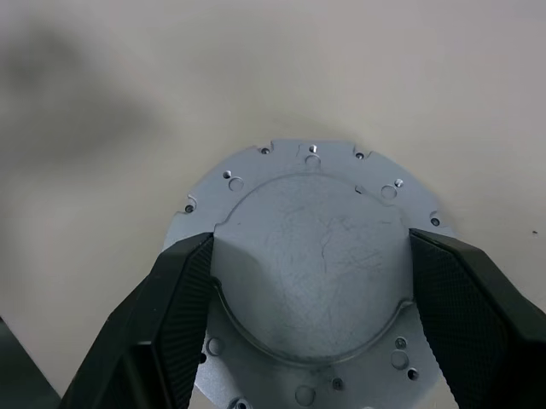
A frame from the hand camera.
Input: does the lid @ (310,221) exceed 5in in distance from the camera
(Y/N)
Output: N
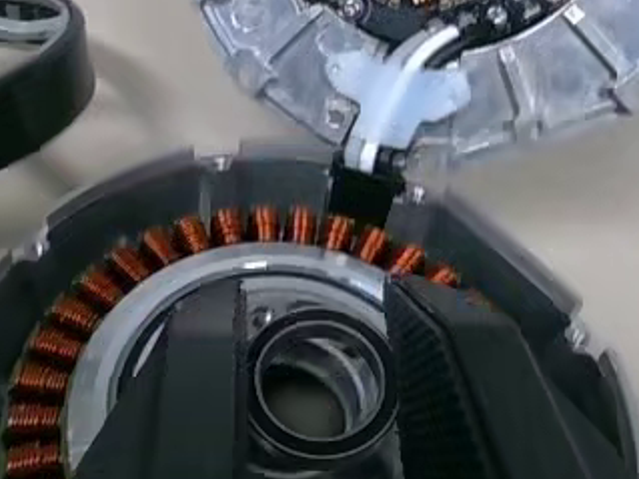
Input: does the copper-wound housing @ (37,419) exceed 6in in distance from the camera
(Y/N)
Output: N
